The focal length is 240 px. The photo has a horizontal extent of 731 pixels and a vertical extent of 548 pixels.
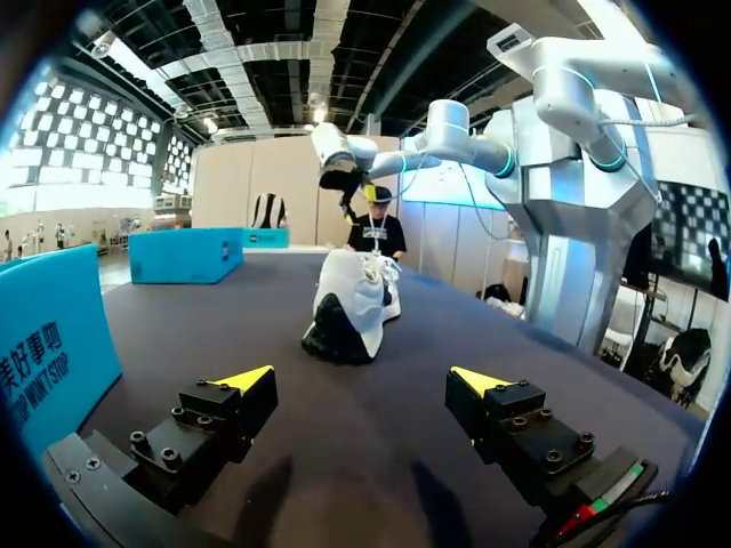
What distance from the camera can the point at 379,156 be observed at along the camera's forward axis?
79.9 cm

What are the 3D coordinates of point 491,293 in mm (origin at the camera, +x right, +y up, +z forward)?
(1476, -165, 2516)

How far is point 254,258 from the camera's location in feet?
3.188

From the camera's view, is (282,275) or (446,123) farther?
(282,275)

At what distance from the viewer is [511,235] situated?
9.205 feet

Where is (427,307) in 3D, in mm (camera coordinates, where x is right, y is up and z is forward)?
(130, -57, 479)

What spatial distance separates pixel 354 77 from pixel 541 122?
510.1 centimetres

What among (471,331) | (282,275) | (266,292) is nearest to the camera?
(471,331)

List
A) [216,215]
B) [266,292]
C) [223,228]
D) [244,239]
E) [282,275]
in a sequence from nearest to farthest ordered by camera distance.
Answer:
1. [266,292]
2. [223,228]
3. [282,275]
4. [244,239]
5. [216,215]

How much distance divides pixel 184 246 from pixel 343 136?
55.6 centimetres

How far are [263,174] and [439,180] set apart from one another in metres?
1.794

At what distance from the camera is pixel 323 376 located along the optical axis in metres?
0.234

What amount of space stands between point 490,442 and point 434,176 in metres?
2.254

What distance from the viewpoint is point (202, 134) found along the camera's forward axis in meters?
4.346

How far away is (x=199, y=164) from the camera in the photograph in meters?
2.142

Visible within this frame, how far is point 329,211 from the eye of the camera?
2.413 metres

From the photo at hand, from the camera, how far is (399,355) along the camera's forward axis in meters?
0.287

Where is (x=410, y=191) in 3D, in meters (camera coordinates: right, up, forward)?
(0.434, 0.823, 2.117)

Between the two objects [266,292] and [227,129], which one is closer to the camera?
[266,292]

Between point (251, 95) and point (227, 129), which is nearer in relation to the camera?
point (251, 95)

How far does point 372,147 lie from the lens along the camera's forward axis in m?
0.695

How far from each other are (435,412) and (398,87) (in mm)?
5134

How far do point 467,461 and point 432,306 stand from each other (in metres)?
0.376
